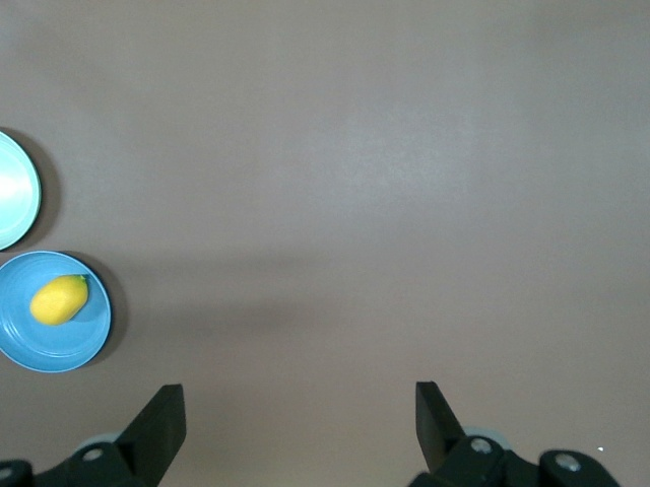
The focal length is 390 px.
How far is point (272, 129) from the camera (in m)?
0.609
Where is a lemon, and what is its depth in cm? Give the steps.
Pixel: (59, 299)
Endpoints: (46, 284), (76, 313)
Size in the image = √((76 − 46)² + (313 − 284)²) = 42 px
Real size ≈ 6.1 cm
Depth = focal length × real size ÷ size in the image = 390 × 6.1 ÷ 42 = 56.6 cm
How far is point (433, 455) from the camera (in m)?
0.125
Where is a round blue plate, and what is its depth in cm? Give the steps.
Pixel: (18, 178)
Endpoints: (20, 146), (20, 238)
Size in the image = 238 − 146 = 92 px
Real size ≈ 14.2 cm
Depth = focal length × real size ÷ size in the image = 390 × 14.2 ÷ 92 = 60.2 cm
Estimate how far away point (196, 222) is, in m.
0.627
